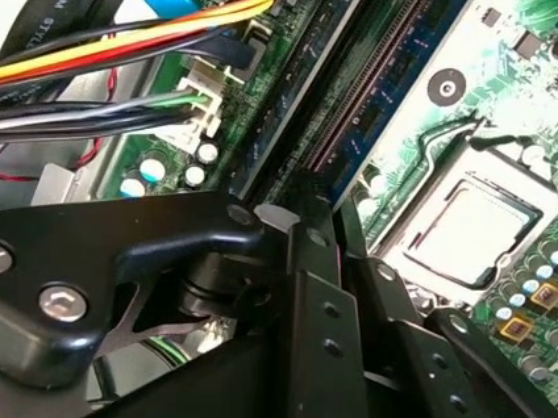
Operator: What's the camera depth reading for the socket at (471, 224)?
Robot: Around 18.1 cm
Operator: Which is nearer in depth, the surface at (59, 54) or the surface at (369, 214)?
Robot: The surface at (59, 54)
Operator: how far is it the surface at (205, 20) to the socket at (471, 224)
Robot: Around 11.6 cm
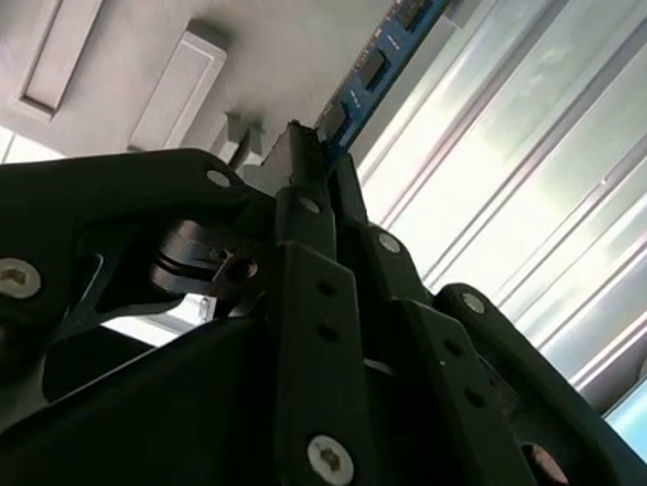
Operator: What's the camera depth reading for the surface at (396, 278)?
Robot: Around 12.1 cm
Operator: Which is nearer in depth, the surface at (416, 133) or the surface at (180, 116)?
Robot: The surface at (180, 116)
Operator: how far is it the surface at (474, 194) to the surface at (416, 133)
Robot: Around 4.3 cm
